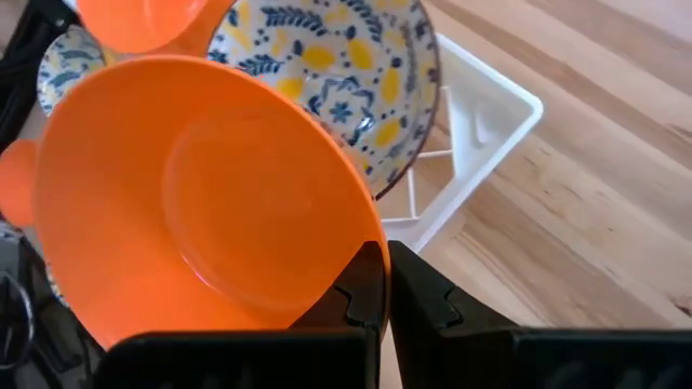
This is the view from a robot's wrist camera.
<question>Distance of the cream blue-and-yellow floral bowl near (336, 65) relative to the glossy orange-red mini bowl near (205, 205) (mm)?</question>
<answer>105 mm</answer>
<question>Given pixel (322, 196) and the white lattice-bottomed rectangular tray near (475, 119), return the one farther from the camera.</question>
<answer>The white lattice-bottomed rectangular tray near (475, 119)</answer>
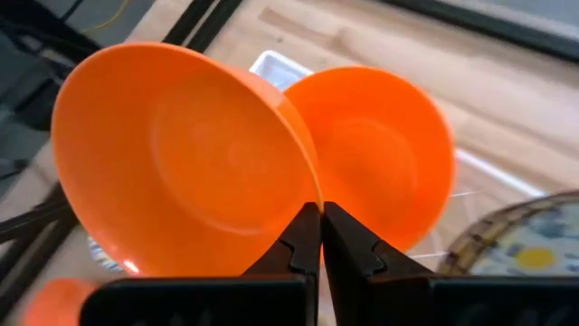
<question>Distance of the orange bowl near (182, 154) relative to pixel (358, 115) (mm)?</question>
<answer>108 mm</answer>
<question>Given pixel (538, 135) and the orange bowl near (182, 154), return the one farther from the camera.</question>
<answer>Pixel (538, 135)</answer>
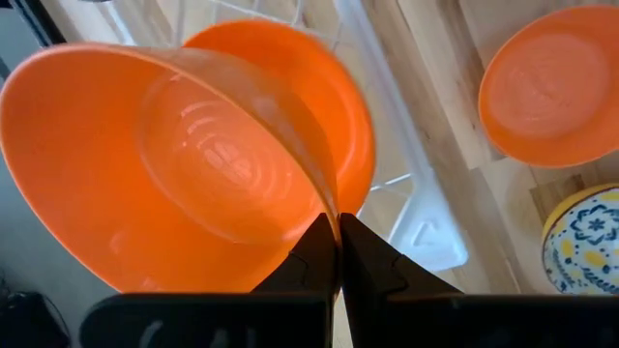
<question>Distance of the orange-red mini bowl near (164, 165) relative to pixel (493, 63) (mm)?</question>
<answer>251 mm</answer>
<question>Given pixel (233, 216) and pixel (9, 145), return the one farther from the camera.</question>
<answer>Pixel (233, 216)</answer>
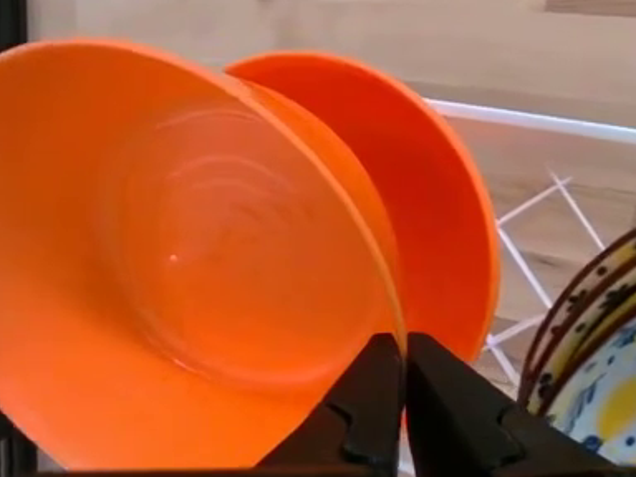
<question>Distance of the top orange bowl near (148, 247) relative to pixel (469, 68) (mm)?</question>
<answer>229 mm</answer>
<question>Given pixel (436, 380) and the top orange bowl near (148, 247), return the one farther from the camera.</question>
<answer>The top orange bowl near (148, 247)</answer>
